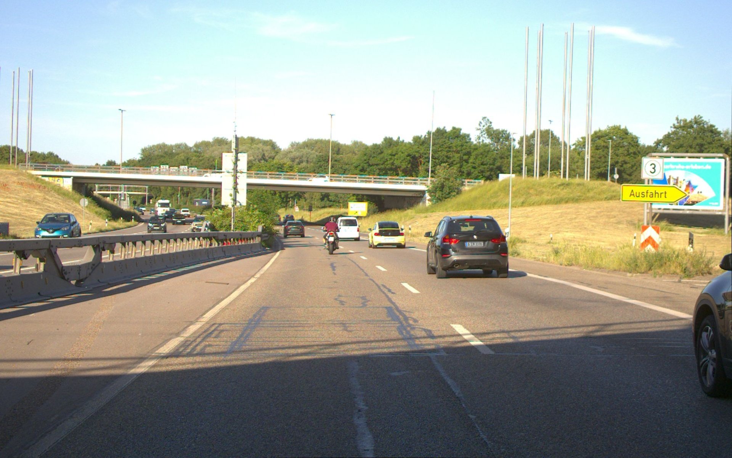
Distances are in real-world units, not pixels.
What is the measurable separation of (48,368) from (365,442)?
463 centimetres

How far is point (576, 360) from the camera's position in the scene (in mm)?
13810

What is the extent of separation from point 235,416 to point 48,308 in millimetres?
9331

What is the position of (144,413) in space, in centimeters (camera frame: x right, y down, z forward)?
(-168, 144, 1005)

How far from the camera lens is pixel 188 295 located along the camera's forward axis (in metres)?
23.8

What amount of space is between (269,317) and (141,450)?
11162mm

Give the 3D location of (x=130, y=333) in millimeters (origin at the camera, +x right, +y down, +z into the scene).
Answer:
(-2874, 1334, 16132)

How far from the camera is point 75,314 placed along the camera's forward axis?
1790 centimetres

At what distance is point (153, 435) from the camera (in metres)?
9.05

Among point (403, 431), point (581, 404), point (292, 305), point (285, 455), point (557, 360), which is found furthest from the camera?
point (292, 305)

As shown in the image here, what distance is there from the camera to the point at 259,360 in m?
13.6

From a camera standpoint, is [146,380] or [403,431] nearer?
[403,431]

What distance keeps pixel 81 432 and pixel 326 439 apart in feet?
5.78

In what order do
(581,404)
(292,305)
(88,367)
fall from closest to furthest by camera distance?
1. (581,404)
2. (88,367)
3. (292,305)

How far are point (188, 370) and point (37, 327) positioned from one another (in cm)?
386

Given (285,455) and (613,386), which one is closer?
(285,455)

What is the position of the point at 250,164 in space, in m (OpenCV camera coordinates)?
(-6.01, -3.18, 69.56)

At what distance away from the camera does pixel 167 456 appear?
8.26 metres

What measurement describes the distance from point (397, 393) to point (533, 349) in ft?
13.7

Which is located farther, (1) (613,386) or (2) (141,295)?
(2) (141,295)

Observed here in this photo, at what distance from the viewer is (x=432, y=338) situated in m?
16.3

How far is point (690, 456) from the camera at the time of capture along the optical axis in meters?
8.33

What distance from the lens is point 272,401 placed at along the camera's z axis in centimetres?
1071
